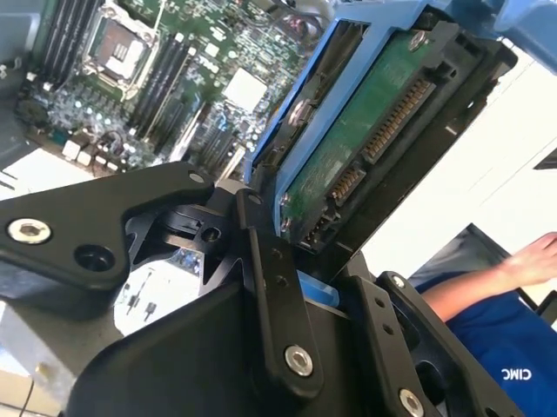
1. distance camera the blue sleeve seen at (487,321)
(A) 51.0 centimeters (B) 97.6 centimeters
(B)
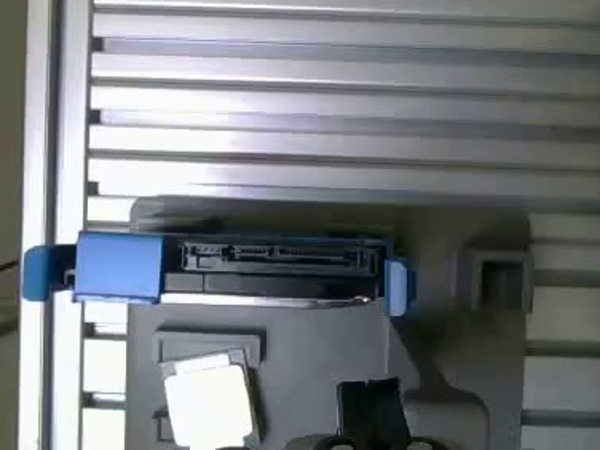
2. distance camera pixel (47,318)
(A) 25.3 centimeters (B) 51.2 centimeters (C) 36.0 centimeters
(C)
